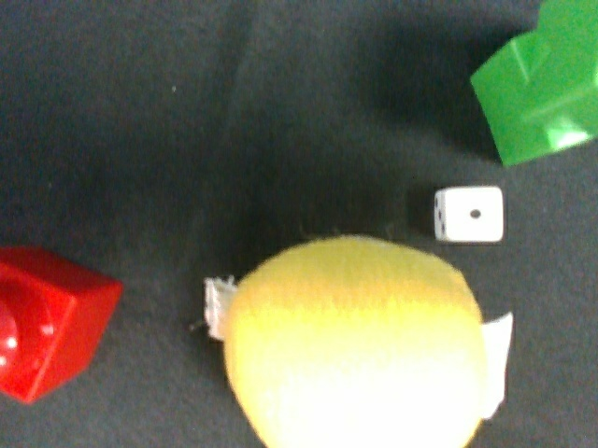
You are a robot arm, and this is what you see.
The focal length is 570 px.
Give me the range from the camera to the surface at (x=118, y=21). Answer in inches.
~7.3 inches.
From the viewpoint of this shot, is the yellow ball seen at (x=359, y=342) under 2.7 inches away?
No.
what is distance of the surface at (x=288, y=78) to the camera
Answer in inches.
~7.2 inches.
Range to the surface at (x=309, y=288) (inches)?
~5.2 inches.
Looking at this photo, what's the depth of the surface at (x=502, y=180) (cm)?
~18.3 centimetres.
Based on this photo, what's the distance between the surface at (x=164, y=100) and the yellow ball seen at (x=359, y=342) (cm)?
~10.6 centimetres.
